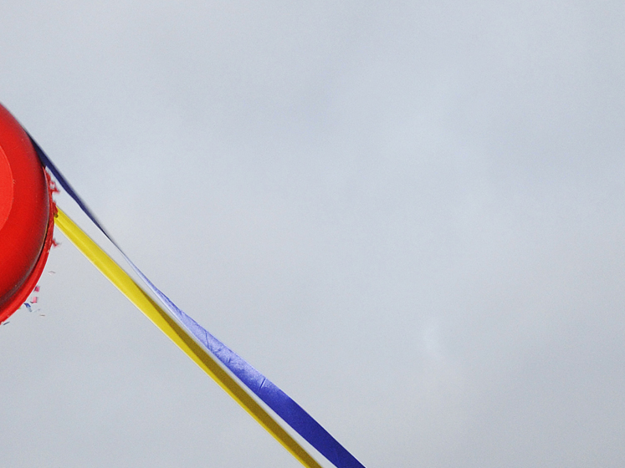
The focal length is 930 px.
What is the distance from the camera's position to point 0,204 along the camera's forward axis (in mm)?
2723

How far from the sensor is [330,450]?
3.35 meters

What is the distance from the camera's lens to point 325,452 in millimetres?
3389

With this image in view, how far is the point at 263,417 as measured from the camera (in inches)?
141

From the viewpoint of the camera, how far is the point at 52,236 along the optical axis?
315cm

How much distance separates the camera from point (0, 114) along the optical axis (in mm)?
2894

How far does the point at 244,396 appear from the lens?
11.5 feet

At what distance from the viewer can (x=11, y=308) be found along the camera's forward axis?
2959 mm

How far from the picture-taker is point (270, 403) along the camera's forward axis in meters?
3.23
